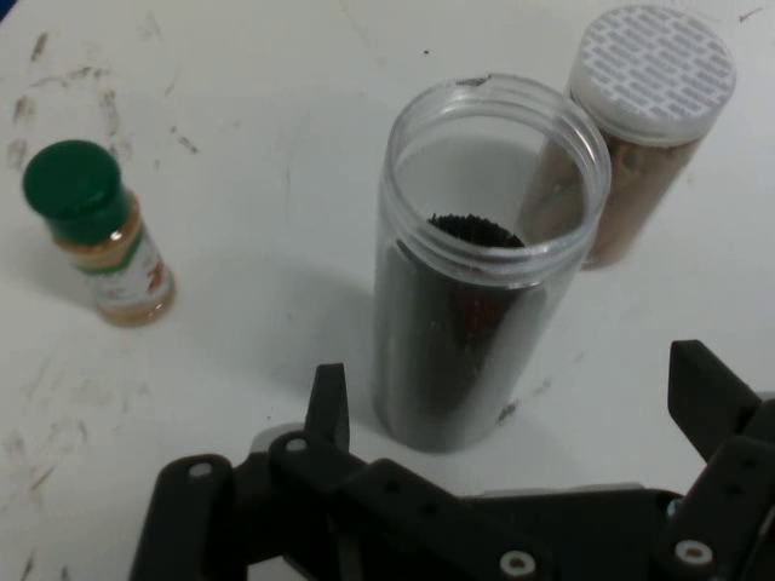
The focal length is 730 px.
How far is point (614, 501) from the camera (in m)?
0.114
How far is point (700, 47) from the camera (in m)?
0.303
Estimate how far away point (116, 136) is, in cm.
41.8
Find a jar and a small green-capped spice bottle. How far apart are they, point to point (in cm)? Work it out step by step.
Jar: pixel (464, 309), depth: about 21.1 cm
Small green-capped spice bottle: pixel (70, 182), depth: about 28.2 cm
Gap across the image: about 15.1 cm
Depth gap = 28.2 - 21.1 = 7.1 cm
Distance = sqrt(gap across the image^2 + depth gap^2) = sqrt(15.1^2 + 7.1^2) = 16.7 cm
